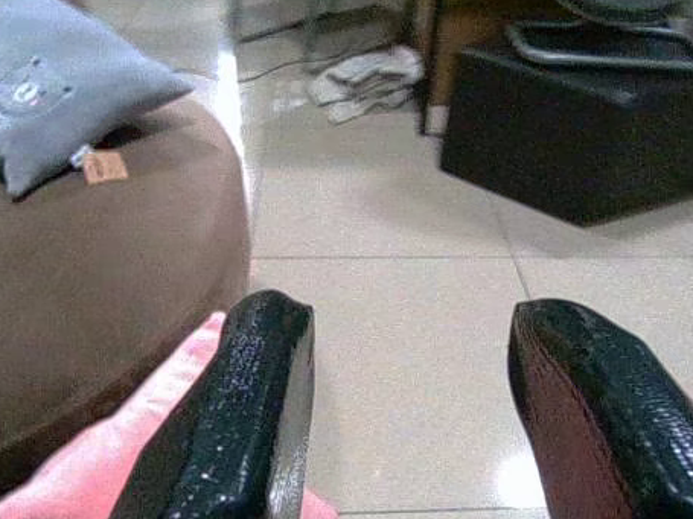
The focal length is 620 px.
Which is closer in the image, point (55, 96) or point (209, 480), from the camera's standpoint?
point (209, 480)

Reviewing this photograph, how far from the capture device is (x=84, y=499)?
20.79 inches

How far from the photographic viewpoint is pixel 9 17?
0.754 m

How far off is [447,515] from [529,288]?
499mm

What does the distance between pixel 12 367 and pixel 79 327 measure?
0.065 m

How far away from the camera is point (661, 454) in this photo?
5.9cm

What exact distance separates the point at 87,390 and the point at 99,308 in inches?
3.28

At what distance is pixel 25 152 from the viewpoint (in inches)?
27.65

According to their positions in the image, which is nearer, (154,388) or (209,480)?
(209,480)

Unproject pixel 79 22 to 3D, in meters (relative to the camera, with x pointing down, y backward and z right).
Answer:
(-0.300, -0.800, -0.337)

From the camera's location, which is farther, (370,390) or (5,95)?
(370,390)

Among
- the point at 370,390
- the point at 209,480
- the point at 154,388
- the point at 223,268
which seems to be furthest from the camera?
the point at 370,390

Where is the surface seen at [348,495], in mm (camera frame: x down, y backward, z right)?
(340, -889, 2)

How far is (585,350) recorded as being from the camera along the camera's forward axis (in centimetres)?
7.5

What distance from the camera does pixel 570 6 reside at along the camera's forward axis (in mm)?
1233

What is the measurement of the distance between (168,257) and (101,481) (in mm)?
243

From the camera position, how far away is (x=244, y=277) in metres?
0.857

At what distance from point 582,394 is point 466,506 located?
2.915 ft

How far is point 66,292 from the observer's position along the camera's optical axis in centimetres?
62.3

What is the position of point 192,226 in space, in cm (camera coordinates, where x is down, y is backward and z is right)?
(-3.9, -73.3, -18.0)

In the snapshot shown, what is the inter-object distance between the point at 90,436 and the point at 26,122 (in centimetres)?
36.6

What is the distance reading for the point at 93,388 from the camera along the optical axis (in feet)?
1.909

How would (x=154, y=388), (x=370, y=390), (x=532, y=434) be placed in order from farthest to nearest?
(x=370, y=390), (x=154, y=388), (x=532, y=434)
